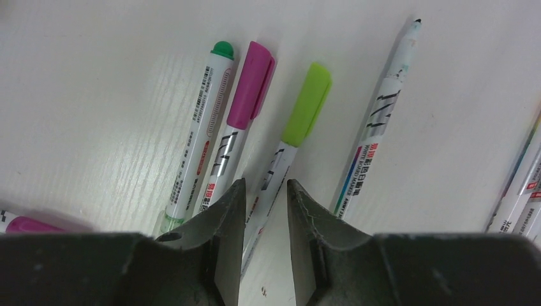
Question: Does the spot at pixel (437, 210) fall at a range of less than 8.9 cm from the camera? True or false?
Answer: false

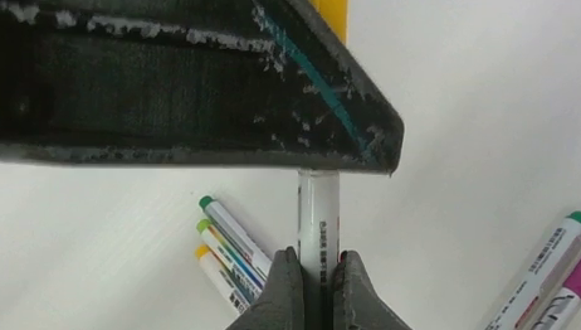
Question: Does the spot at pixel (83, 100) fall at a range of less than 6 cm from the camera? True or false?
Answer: false

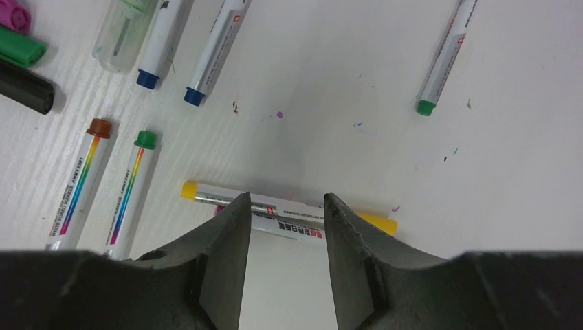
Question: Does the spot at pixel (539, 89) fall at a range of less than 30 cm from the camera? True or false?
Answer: true

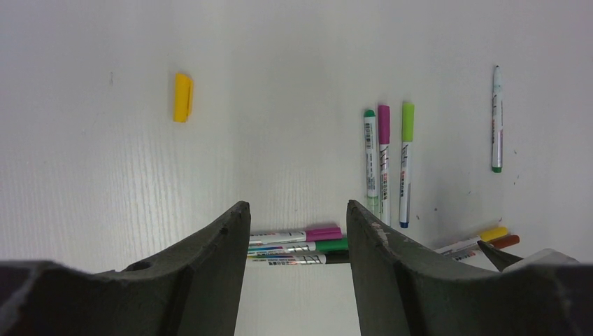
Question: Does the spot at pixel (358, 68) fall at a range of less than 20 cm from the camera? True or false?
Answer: false

